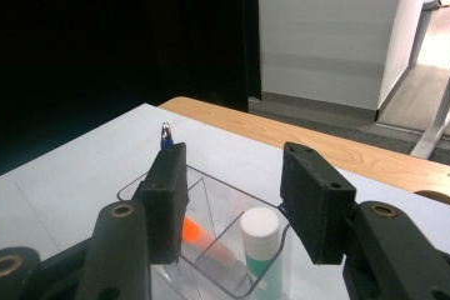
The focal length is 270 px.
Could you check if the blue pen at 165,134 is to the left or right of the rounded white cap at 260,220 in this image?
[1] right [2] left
[2] left
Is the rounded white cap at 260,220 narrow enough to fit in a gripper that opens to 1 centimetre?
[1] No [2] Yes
[1] No
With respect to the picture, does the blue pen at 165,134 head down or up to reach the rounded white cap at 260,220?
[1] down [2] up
[1] down
